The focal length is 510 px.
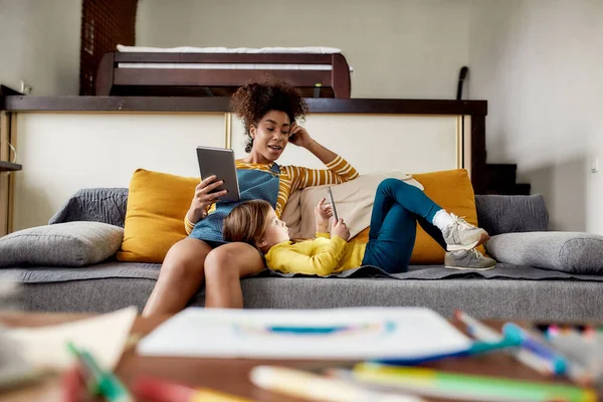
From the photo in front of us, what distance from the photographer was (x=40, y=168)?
2.65 metres

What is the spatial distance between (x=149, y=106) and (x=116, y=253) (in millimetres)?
1008

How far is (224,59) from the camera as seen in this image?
3.27m

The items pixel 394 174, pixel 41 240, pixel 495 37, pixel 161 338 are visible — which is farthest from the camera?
pixel 495 37

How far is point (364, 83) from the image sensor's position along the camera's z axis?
540 cm

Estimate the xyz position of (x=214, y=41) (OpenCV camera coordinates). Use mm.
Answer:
(-923, -1691, 5375)

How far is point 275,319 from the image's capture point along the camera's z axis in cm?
54

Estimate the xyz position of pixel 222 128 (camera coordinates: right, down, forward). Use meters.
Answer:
(-0.42, -0.38, 2.67)

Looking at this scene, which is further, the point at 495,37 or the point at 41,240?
the point at 495,37

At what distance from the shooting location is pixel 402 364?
17.3 inches

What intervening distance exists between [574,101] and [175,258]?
8.37 ft

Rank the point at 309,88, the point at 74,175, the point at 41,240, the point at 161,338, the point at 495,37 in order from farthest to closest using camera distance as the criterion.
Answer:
the point at 495,37 > the point at 309,88 > the point at 74,175 > the point at 41,240 > the point at 161,338

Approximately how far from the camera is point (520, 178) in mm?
3828

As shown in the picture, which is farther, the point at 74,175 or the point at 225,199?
the point at 74,175

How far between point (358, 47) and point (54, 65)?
10.0ft

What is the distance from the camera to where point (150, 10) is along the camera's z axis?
17.5 feet

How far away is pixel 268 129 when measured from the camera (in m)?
2.01

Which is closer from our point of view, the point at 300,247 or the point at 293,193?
the point at 300,247

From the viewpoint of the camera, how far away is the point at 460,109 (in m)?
2.61

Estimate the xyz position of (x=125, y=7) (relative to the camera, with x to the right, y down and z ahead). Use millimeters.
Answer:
(-1674, -1836, 4805)

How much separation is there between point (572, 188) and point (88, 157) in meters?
2.73

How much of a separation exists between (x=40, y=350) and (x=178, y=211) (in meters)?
1.55

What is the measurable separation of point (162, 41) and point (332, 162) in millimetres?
3914
